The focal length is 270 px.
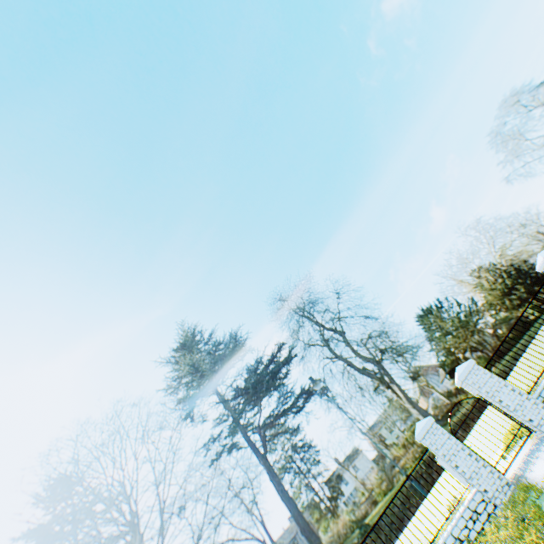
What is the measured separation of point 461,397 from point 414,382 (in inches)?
329

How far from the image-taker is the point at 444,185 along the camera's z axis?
189 ft

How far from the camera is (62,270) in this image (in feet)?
194

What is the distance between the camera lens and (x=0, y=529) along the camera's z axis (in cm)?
4378

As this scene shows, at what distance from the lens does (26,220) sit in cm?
5584

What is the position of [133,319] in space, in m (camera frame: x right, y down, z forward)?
(-32.53, 11.11, 64.06)

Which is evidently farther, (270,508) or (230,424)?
(230,424)

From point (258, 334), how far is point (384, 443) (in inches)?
1384

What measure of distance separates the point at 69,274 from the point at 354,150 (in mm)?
69879

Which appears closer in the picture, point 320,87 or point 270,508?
point 270,508

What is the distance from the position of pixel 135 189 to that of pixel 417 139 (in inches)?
2523

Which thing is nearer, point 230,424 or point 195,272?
point 230,424

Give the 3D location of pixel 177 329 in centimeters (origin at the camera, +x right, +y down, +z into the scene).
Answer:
(-2319, 1404, 6656)

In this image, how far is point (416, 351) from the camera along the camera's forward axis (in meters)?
59.3

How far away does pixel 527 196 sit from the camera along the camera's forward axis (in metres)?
50.6

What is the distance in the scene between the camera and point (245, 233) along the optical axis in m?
70.6

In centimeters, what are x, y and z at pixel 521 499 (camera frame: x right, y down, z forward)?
(554, 505, 604)

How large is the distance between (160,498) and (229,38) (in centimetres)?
9353

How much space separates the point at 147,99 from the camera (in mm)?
59406

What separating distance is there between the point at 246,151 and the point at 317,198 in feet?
67.7

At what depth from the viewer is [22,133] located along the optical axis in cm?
5309
